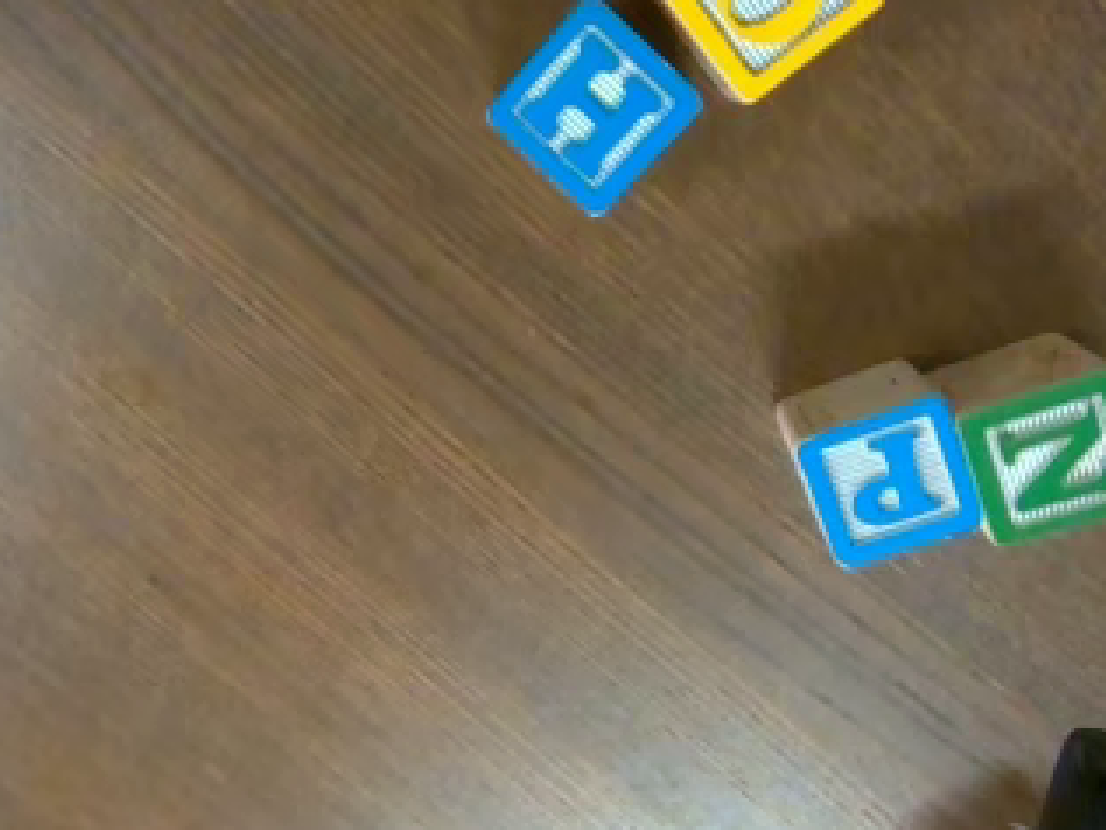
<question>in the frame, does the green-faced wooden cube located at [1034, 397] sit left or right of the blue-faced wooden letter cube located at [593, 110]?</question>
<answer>right</answer>
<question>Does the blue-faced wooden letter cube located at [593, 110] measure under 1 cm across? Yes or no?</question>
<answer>no</answer>
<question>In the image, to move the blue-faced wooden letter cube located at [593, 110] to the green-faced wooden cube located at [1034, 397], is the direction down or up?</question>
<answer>down</answer>
